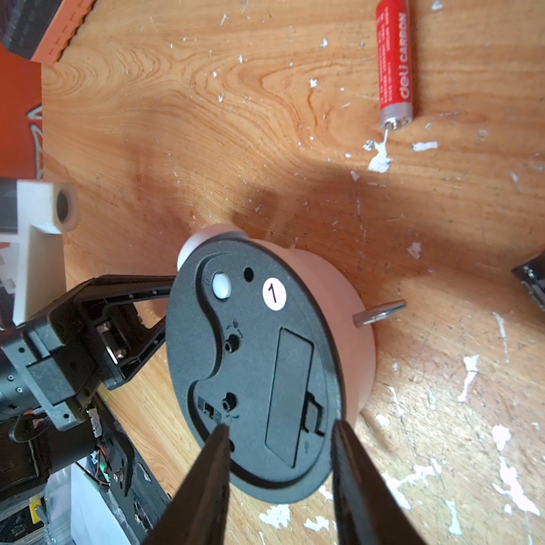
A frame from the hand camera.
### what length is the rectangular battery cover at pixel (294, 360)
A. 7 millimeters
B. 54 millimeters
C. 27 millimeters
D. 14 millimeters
B

